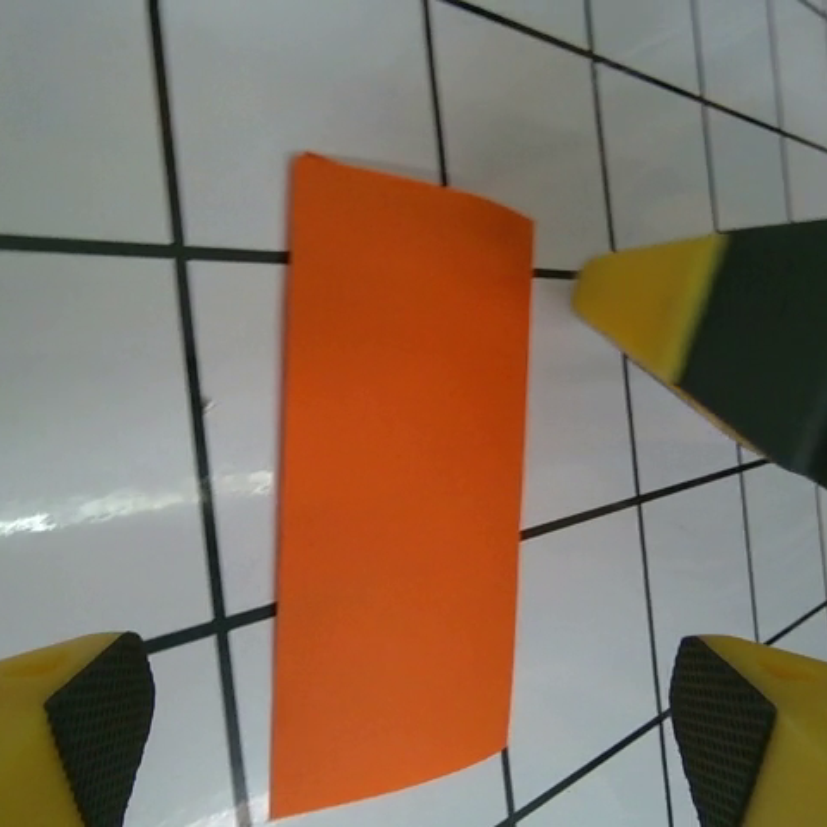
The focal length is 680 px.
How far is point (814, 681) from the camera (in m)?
0.074
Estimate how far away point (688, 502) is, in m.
0.332
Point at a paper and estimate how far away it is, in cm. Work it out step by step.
Location: (402, 500)
Opposite edges: (388, 790), (412, 179)
Apparent size = sqrt((412 - 388)^2 + (790 - 179)^2) = 611 px
Actual size ≈ 19.9 cm
Distance = focal length * actual size / apparent size = 680 * 19.9 / 611 = 22.1 cm
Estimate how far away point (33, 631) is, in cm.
15.4
